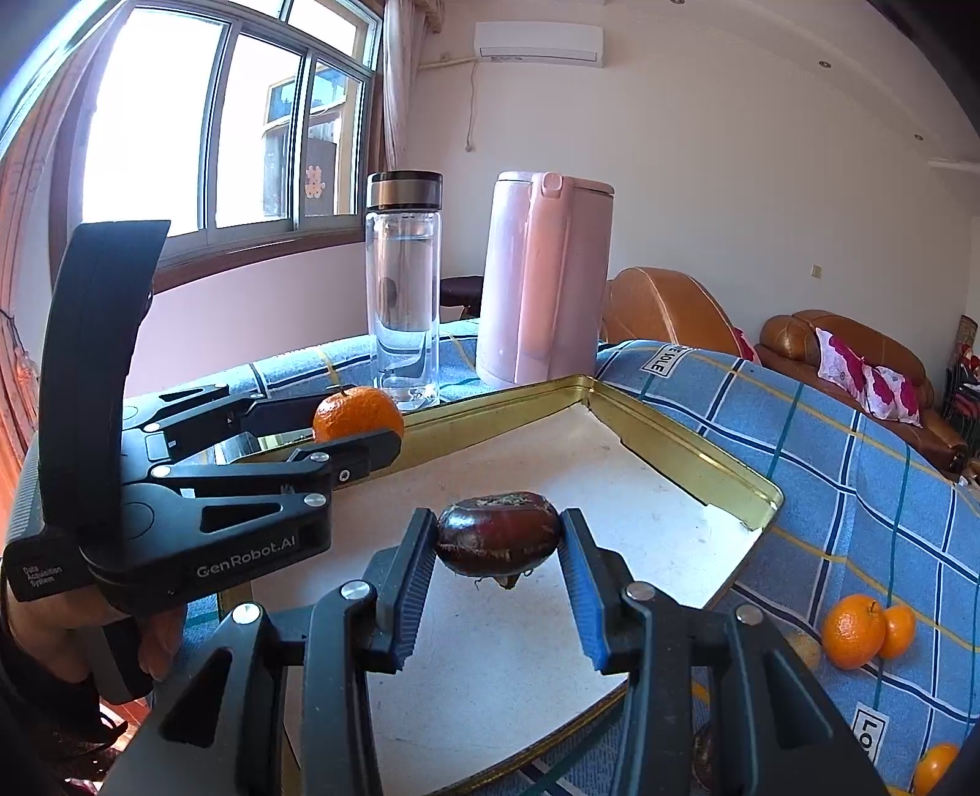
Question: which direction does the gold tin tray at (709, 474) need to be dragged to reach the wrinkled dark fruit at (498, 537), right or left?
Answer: left

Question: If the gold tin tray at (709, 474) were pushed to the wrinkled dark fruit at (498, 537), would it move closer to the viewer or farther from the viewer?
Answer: closer

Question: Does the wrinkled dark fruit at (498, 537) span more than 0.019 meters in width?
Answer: yes

